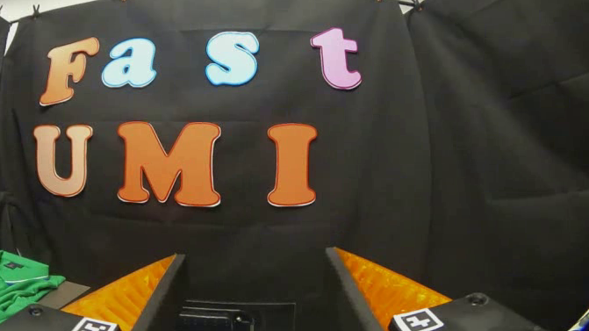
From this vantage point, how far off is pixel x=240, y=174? 97.6 centimetres
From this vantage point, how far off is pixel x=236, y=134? 98.3 centimetres
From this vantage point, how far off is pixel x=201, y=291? 93.6 centimetres
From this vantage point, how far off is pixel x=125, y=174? 92.1 centimetres
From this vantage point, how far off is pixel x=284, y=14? 106.6 centimetres
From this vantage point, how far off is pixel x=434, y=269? 95.1 centimetres
